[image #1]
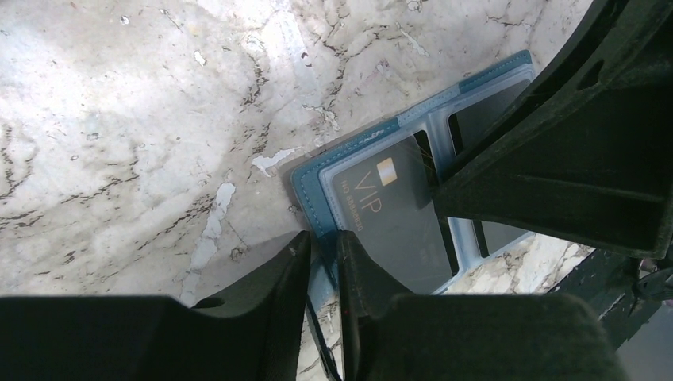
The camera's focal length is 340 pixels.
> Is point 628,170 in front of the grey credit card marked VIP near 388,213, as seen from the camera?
Yes
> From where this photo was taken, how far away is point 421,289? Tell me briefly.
Point 421,289 sits about 0.18 meters away.
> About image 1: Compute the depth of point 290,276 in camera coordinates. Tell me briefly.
Close to 0.10 meters.
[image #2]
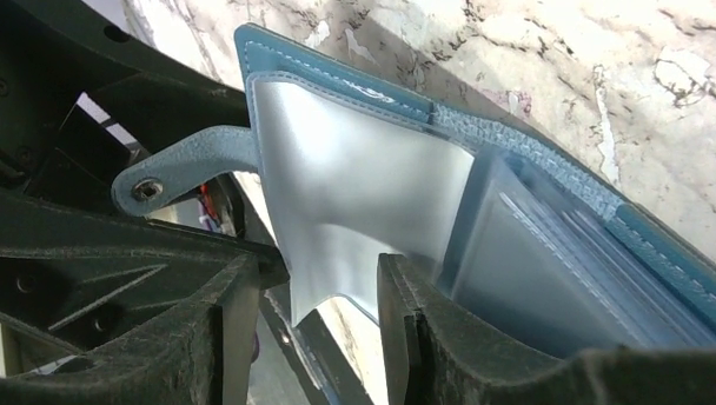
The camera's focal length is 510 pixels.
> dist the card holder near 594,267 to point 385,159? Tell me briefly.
My estimate is 0.05 meters.
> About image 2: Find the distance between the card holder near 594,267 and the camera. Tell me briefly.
Maybe 0.09 meters.
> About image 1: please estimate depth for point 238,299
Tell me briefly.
Roughly 0.07 meters from the viewpoint.
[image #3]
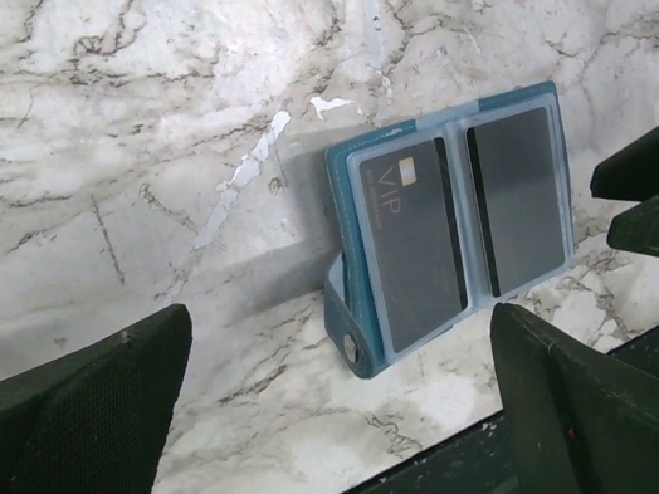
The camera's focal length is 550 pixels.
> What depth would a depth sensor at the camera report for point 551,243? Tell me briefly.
The camera is 0.28 meters from point 551,243.
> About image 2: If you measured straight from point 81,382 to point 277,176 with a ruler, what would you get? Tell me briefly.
~0.09 meters
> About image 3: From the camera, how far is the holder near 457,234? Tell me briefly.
0.25 meters or so.
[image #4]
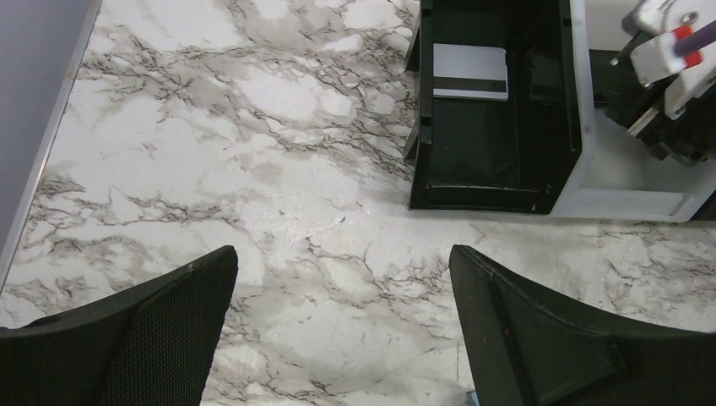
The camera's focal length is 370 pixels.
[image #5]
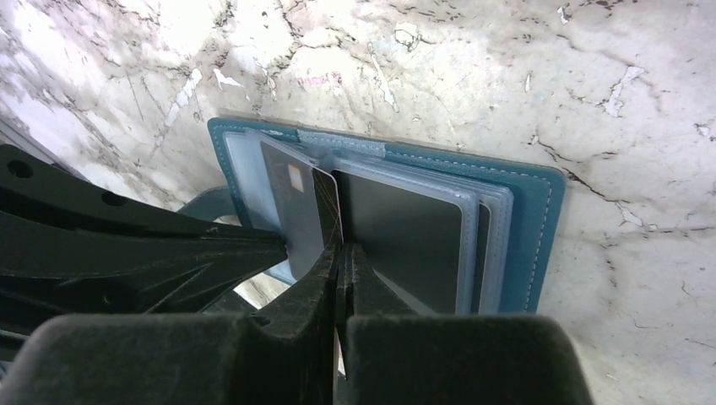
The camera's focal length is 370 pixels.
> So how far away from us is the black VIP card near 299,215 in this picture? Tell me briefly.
The black VIP card near 299,215 sits about 0.17 meters away.
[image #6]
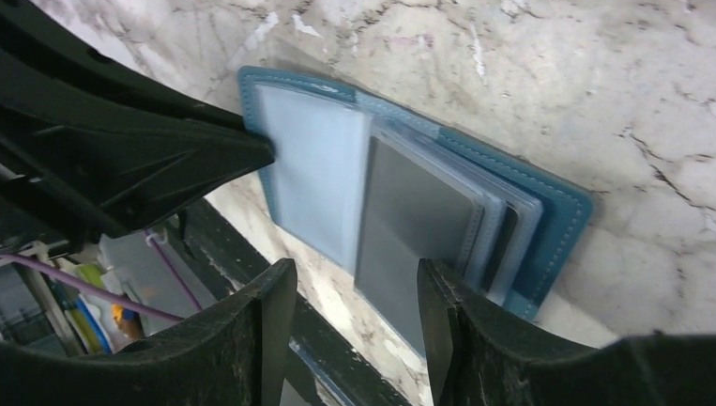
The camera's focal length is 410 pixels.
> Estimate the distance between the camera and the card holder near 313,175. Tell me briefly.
It's roughly 0.20 meters from the lens.
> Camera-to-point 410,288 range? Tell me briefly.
Depth: 0.17 meters.
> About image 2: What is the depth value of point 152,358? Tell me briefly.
It's about 0.07 meters away.
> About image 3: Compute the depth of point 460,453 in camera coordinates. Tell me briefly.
Depth: 0.29 meters.
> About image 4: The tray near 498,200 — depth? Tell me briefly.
It's 0.30 meters away.
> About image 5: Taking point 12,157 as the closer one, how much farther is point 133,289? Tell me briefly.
Roughly 0.03 meters farther from the camera.
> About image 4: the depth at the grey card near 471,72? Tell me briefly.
Depth: 0.35 meters.
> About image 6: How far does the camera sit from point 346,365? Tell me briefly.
0.28 meters from the camera.
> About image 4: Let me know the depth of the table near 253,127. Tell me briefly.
I'd say 0.34 meters.
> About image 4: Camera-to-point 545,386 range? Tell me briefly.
Close to 0.08 meters.
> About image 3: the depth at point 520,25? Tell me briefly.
0.27 meters from the camera.
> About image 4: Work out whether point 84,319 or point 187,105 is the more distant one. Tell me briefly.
Farther: point 187,105
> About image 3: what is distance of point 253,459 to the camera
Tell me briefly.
0.23 meters from the camera.
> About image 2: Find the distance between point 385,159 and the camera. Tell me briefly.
Somewhere near 0.13 meters.
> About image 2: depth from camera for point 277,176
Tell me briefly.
0.14 meters from the camera.
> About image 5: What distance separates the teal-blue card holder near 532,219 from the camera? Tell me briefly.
About 0.11 meters from the camera.
